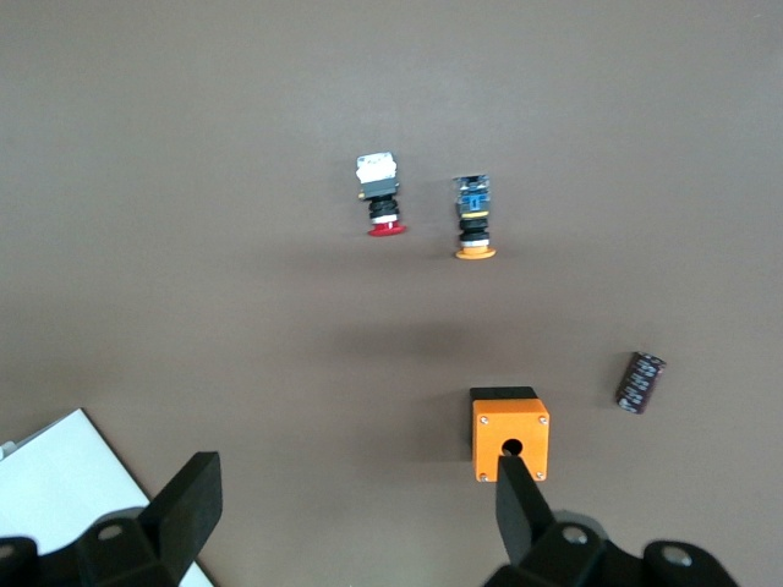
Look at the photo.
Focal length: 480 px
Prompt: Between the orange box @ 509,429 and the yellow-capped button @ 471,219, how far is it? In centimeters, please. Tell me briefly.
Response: As the crow flies, the yellow-capped button @ 471,219 to the orange box @ 509,429 is 21.4 centimeters.

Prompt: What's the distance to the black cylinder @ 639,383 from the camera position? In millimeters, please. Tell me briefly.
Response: From the lens, the black cylinder @ 639,383 is about 503 millimeters away.

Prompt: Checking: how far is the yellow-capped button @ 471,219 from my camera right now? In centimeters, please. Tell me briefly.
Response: The camera sees the yellow-capped button @ 471,219 at a depth of 45.7 centimeters.

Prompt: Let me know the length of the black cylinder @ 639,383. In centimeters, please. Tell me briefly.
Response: The longest measurement of the black cylinder @ 639,383 is around 6.6 centimeters.

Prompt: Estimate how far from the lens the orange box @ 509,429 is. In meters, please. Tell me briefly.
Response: The orange box @ 509,429 has a depth from the camera of 0.477 meters.

